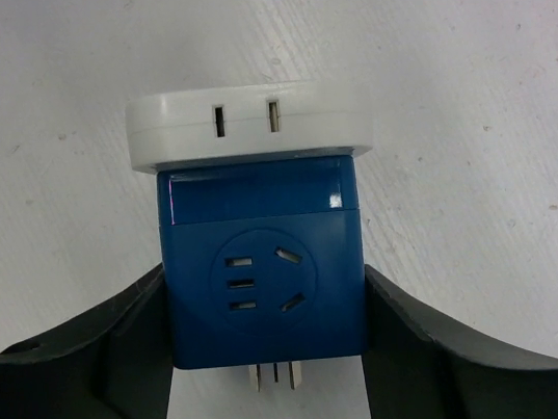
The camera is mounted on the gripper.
Which one is closer to the lens, the spot at x=261, y=3 or the spot at x=142, y=324, in this image?
the spot at x=142, y=324
What's the distance from my viewpoint to the spot at x=513, y=44?
17.3 centimetres
Is the spot at x=353, y=127 nearer the camera than the spot at x=466, y=87, or is it the reverse?
the spot at x=353, y=127
Along the viewing direction, how far away is the spot at x=45, y=246?
17.6 centimetres
